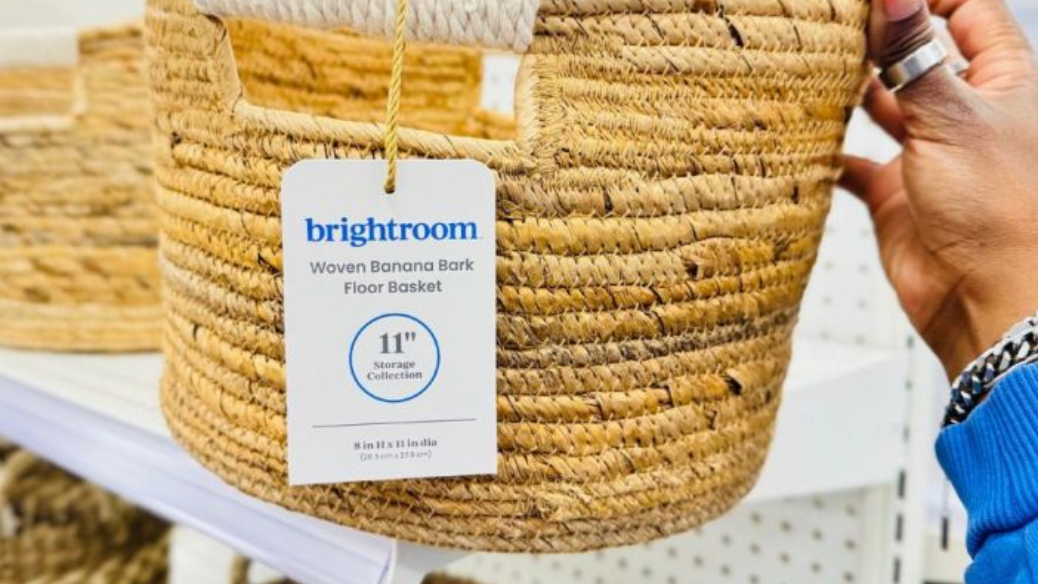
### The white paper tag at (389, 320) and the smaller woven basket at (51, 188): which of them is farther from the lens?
smaller woven basket

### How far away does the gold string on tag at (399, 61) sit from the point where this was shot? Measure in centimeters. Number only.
45.8

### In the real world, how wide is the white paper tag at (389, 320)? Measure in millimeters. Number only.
75

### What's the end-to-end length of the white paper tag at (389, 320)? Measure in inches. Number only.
4.5

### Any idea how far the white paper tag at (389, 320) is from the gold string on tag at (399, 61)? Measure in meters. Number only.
0.092

